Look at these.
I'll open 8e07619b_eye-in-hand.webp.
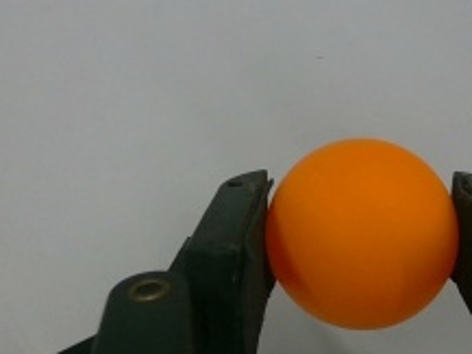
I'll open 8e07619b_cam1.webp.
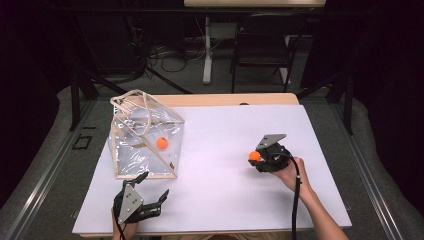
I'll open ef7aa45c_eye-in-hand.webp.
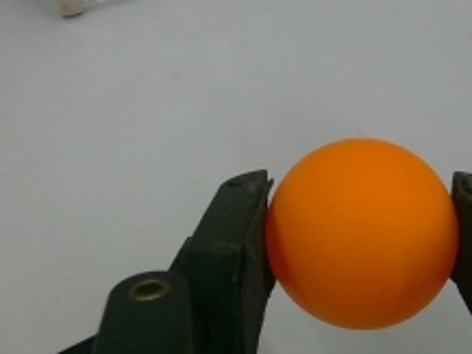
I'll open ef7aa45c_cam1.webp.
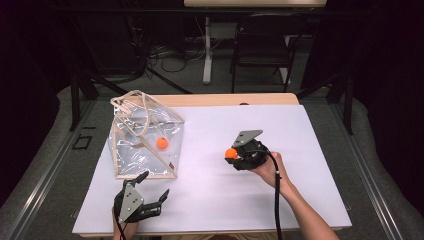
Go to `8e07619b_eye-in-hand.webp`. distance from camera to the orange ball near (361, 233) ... 7.2 cm
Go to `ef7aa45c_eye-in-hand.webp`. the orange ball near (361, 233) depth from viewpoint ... 7.2 cm
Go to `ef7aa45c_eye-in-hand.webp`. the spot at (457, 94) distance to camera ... 22.5 cm
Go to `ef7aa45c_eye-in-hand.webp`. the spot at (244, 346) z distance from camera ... 6.9 cm
